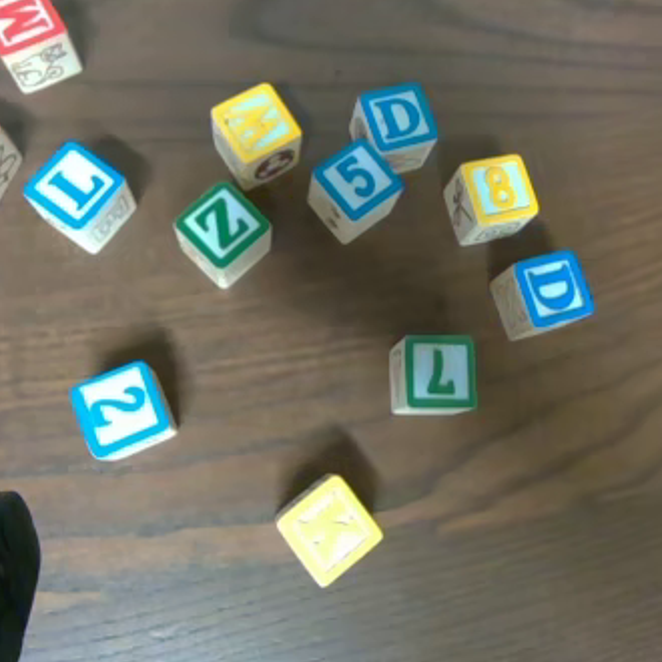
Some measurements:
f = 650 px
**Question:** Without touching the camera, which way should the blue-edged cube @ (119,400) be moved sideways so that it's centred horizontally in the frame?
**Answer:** Right.

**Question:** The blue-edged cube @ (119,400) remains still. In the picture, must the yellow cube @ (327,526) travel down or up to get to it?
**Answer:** Up.

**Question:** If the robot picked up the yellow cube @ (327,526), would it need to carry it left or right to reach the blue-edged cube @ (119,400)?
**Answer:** Left.

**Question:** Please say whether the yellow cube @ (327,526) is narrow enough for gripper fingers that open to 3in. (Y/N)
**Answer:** Y.

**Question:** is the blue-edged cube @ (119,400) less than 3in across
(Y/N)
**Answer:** Y.

